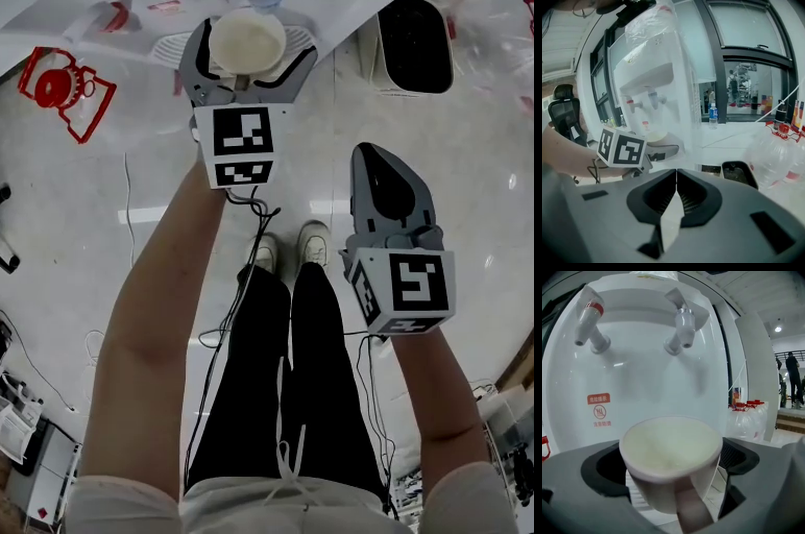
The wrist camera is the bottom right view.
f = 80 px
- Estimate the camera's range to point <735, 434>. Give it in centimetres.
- Roughly 38.9 centimetres.
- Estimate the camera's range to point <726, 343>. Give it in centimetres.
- Roughly 96.8 centimetres.
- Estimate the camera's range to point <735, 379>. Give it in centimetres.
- Roughly 97.9 centimetres.
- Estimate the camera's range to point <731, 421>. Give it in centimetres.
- Roughly 43.6 centimetres.
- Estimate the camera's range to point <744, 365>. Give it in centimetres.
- Roughly 80.1 centimetres.
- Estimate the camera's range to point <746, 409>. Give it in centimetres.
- Roughly 43.7 centimetres.
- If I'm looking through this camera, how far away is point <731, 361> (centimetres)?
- Roughly 97.8 centimetres.
